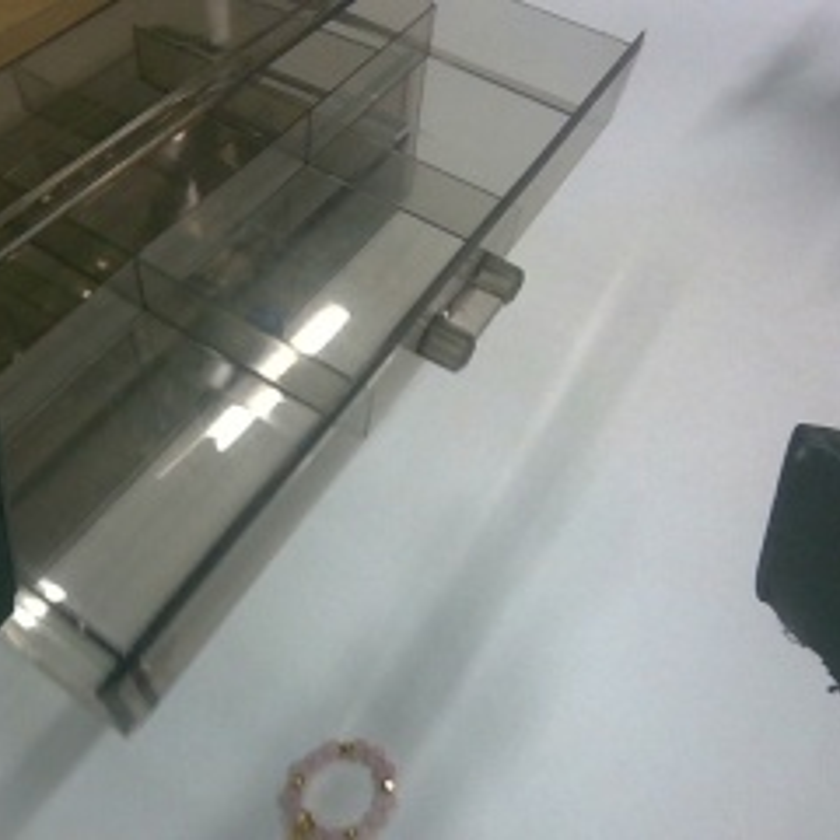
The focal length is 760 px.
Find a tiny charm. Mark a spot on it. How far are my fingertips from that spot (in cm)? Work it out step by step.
Where the fingertips would meet: pixel (379, 471), depth ≈ 11.4 cm
Tiny charm: pixel (358, 750), depth ≈ 20.1 cm
Forward = object depth - fingertip depth = 20.1 - 11.4 = 8.7 cm
Right of the fingertips ≈ 0.2 cm
Down from the fingertips ≈ 8.0 cm
Distance = √(forward² + right² + down²) = √(8.7² + 0.2² + 8.0²) = 11.8 cm
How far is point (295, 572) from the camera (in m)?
0.23
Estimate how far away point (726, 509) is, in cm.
24.4
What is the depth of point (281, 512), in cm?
14.7
